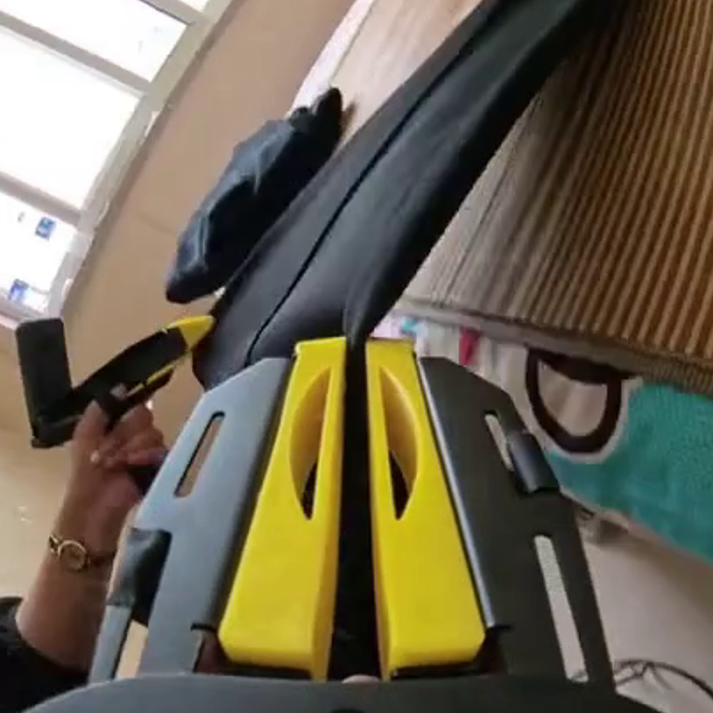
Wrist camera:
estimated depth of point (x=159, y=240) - 1.3 m
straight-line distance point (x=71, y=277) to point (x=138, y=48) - 0.8 m
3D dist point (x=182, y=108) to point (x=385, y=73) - 0.9 m
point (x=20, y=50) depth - 1.2 m
